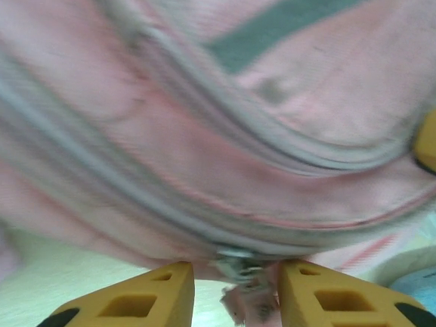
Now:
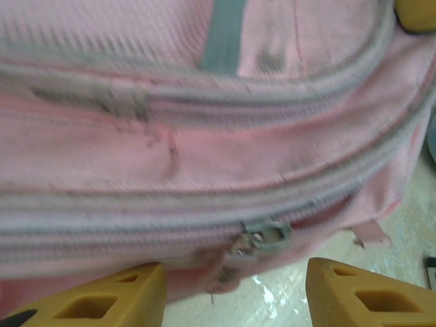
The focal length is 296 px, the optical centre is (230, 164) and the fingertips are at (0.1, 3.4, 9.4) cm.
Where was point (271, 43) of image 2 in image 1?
[285, 80]
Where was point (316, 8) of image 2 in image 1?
[351, 88]
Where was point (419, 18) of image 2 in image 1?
[428, 154]
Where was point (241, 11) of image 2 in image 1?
[282, 36]
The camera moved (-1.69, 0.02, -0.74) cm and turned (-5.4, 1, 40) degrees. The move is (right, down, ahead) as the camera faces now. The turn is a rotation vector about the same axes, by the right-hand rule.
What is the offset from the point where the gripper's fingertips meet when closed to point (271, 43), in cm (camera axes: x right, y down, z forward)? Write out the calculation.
Match in image 1: (285, 80)
Lens distortion: small
With the camera's turn undone = (285, 80) rotated by (5.4, -1, -40) degrees = (203, 36)
Parallax in x = 203 - 271 = -68 px
Pixels from centre = 203 - 230 = -27 px
Depth = (focal length · move right - pixels from centre · move ahead) / parallax = (296 · (-1.69) - (-27) · (-0.74)) / (-68) = (-500.24 - 19.98) / (-68) = -520.22 / (-68) = 7.7 cm
Right of the camera = (x - centre x) · depth / focal length = (271 - 230) · 7.7 / 296 = 1.1 cm
Down from the camera = (y - centre y) · depth / focal length = (43 - 164) · 7.7 / 296 = -3.1 cm
From the fingertips = (right, down, depth) - fingertips = (1.1, -3.1, 7.7) - (0.1, 3.4, 9.4) = (1.0, -6.5, -1.7) cm
Between the fingers? no
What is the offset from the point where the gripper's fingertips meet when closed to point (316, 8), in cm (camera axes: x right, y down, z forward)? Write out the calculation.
Match in image 1: (351, 88)
Lens distortion: small
With the camera's turn undone = (351, 88) rotated by (5.4, -1, -40) degrees = (261, -1)
Parallax in x = 261 - 316 = -55 px
Pixels from centre = 261 - 230 = 31 px
Depth = (focal length · move right - pixels from centre · move ahead) / parallax = (296 · (-1.69) - 31 · (-0.74)) / (-55) = (-500.24 - (-22.94)) / (-55) = -477.3 / (-55) = 8.7 cm
Right of the camera = (x - centre x) · depth / focal length = (316 - 230) · 8.7 / 296 = 2.5 cm
Down from the camera = (y - centre y) · depth / focal length = (8 - 164) · 8.7 / 296 = -4.6 cm
From the fingertips = (right, down, depth) - fingertips = (2.5, -4.6, 8.7) - (0.1, 3.4, 9.4) = (2.4, -8.0, -0.7) cm
Between the fingers? no
